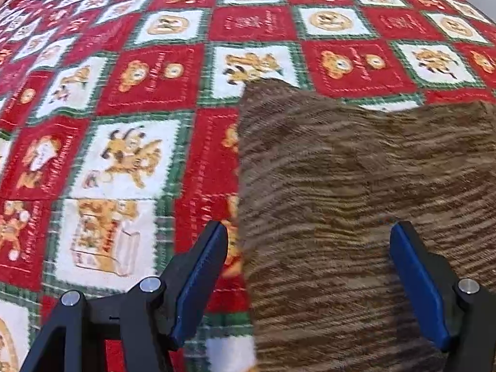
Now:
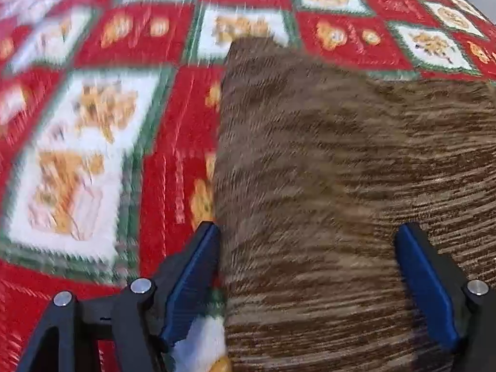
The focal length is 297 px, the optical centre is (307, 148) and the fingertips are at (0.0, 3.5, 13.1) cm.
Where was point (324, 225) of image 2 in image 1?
[335, 254]
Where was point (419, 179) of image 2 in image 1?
[421, 201]
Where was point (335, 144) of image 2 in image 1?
[343, 181]
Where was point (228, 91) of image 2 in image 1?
[244, 135]
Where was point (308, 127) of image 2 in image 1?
[318, 166]
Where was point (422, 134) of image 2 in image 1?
[422, 162]
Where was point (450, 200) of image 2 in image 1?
[452, 219]
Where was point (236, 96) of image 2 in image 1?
[251, 139]
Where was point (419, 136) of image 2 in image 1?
[419, 164]
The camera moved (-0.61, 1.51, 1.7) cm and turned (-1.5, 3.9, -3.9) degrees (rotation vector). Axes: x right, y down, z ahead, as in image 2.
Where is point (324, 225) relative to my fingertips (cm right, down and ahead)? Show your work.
Same point in image 1: (335, 254)
Lens distortion: too large to triangulate
Depth by eye ≈ 11.0 cm
Right of the camera = (x − centre x) × depth / focal length = (324 − 307) × 11.0 / 297 = 0.6 cm
Down from the camera = (y − centre y) × depth / focal length = (225 − 148) × 11.0 / 297 = 2.9 cm
From the fingertips = (right, down, depth) − fingertips = (0.6, 2.9, 11.0) − (0.0, 3.5, 13.1) = (0.6, -0.6, -2.1) cm
Is that point where the fingertips would close? maybe
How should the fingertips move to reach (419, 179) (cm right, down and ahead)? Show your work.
Same point in image 1: (421, 201)
Lens distortion: small
Corrected for the turn = (421, 201) rotated by (1.5, -3.9, 3.9) degrees = (394, 199)
Disparity in x = 394 − 419 = -25 px
Pixels from centre = 394 − 307 = 87 px
Depth = (focal length × move right − pixels from centre × move ahead) / disparity = (297 × (-0.61) − 87 × 1.7) / (-25) = (-181.17 − 147.9) / (-25) = -329.07 / (-25) = 13.2 cm
Right of the camera ≈ 5.3 cm
Down from the camera ≈ 1.4 cm
From the fingertips = (right, down, depth) − fingertips = (5.3, 1.4, 13.2) − (0.0, 3.5, 13.1) = (5.3, -2.1, 0.1) cm
Is that point where the fingertips would close? no
